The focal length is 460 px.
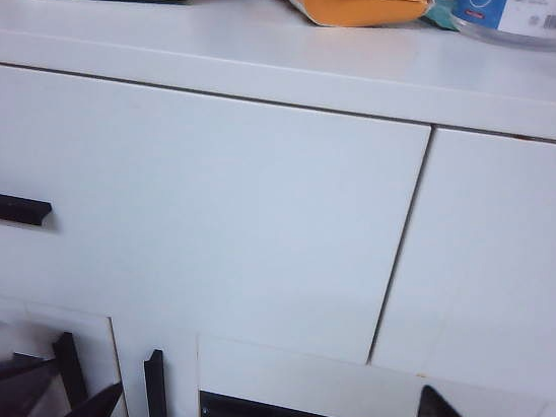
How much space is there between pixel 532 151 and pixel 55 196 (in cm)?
27.6

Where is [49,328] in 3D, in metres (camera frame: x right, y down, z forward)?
(-0.184, 0.096, 0.372)

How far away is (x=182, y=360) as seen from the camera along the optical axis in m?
0.368

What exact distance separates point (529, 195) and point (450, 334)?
4.34 inches

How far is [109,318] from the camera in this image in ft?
1.165

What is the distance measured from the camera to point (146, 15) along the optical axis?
0.292 metres

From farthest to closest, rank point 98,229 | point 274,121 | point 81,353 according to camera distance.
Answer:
1. point 81,353
2. point 98,229
3. point 274,121

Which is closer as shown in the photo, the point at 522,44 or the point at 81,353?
the point at 522,44

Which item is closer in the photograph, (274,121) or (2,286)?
(274,121)

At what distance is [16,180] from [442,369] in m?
0.311

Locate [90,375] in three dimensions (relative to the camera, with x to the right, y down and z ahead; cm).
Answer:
(-16.2, 14.5, 40.1)

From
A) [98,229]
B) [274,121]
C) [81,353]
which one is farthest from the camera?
[81,353]

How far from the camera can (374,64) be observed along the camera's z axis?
0.242 meters

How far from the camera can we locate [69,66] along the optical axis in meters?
0.248

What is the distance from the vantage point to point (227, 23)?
0.957ft

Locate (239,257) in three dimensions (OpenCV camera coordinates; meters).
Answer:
(-0.025, 0.031, 0.297)

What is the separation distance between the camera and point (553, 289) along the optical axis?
268 mm

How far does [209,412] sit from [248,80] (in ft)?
0.995

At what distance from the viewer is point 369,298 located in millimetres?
296

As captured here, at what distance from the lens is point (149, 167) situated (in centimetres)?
27.2

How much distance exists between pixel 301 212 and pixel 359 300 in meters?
0.076
